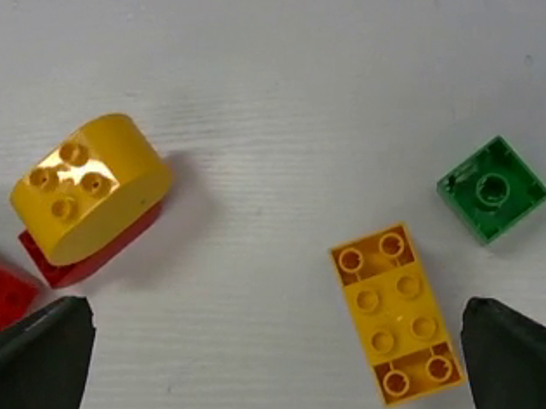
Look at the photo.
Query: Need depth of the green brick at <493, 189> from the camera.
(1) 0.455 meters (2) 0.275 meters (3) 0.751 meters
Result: 2
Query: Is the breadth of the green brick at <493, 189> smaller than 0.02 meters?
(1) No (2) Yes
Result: 1
